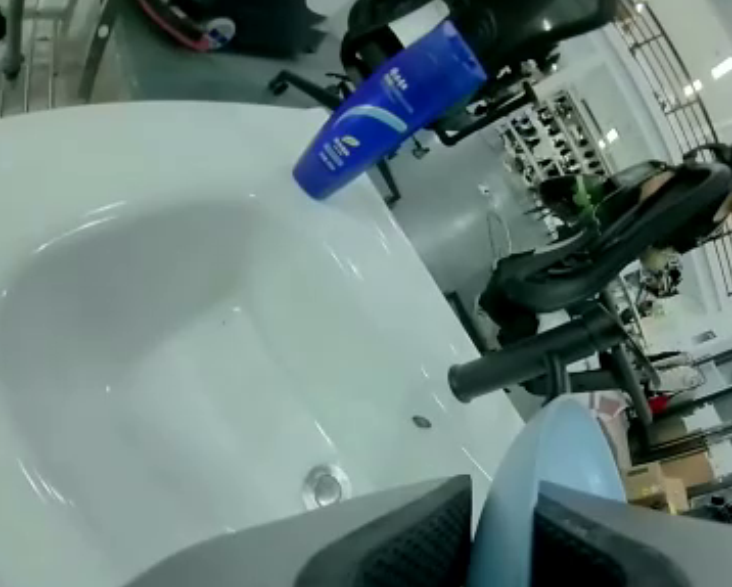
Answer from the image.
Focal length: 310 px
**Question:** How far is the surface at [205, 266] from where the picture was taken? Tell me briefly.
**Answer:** About 10.2 inches.

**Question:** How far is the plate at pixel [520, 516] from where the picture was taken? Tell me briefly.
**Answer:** About 2.8 inches.

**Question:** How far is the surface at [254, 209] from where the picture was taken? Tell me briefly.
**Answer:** About 10.3 inches.

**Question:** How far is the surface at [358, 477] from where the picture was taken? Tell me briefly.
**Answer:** About 12.0 inches.

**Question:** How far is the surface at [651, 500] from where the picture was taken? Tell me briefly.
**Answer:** About 68.3 inches.

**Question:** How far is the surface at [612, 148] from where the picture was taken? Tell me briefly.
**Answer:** About 146.5 inches.

